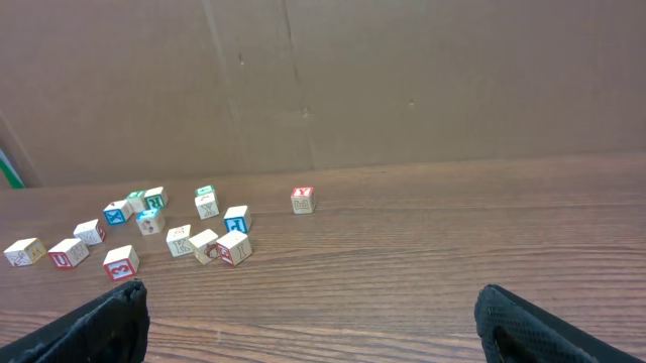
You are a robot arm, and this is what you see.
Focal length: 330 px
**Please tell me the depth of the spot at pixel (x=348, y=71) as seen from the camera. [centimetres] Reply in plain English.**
The camera sees the spot at pixel (x=348, y=71) at a depth of 56.7 centimetres.

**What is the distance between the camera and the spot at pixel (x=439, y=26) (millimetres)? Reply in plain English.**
The depth of the spot at pixel (x=439, y=26) is 512 millimetres.

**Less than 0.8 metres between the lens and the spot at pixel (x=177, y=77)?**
yes

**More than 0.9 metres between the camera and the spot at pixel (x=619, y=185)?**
no

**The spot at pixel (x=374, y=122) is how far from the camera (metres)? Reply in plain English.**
The camera sees the spot at pixel (x=374, y=122) at a depth of 0.598 metres.

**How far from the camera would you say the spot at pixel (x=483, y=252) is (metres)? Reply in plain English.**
The distance between the lens and the spot at pixel (x=483, y=252) is 0.369 metres.

